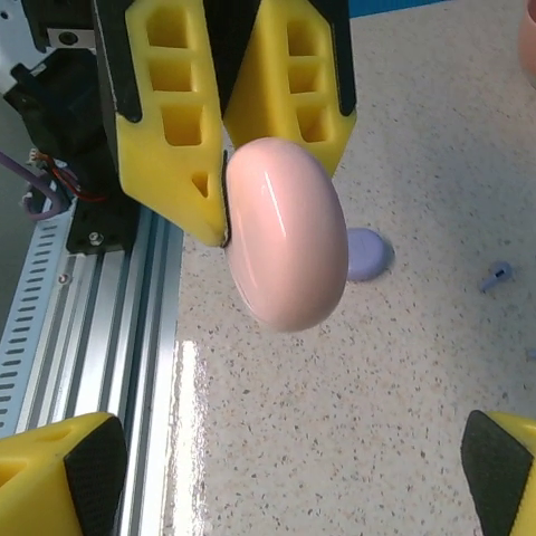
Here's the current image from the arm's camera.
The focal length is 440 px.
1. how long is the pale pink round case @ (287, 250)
4.4 centimeters
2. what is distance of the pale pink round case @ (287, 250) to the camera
9.3 centimeters
